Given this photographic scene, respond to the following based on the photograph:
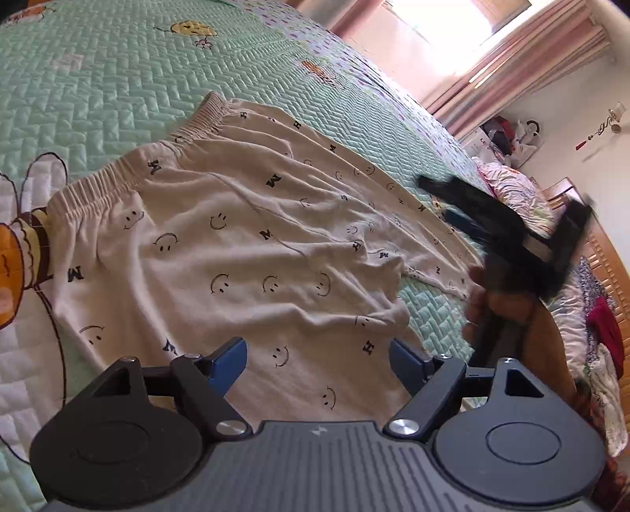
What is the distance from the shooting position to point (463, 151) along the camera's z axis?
4.834 feet

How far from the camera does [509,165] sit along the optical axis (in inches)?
77.56

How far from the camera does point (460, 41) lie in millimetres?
1639

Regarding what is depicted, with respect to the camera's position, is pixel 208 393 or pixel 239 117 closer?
pixel 208 393

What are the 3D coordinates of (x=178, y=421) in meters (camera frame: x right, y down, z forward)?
(-0.035, 0.037, 0.061)

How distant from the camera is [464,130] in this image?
6.816ft

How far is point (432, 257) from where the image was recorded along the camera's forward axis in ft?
1.326

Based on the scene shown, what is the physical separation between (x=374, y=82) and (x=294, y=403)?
1124mm

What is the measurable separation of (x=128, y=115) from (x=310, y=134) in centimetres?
23.6

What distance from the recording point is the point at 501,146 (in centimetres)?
193.7

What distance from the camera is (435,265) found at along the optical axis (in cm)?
40.4

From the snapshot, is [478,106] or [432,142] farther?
[478,106]

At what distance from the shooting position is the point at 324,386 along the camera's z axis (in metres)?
0.193

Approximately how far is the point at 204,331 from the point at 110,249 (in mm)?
75

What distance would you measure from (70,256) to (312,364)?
169 millimetres

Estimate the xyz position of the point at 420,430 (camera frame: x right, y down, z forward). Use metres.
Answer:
(0.024, 0.038, 0.060)

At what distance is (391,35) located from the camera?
1.717 meters

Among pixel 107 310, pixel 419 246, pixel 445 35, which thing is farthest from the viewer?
pixel 445 35

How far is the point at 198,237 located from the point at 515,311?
0.249 metres

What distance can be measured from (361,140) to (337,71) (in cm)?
40.1

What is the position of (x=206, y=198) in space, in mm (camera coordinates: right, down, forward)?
(-83, -55, 204)

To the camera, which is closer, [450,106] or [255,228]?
[255,228]

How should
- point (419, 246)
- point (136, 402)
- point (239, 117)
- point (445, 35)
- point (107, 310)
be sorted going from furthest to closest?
point (445, 35), point (419, 246), point (239, 117), point (107, 310), point (136, 402)
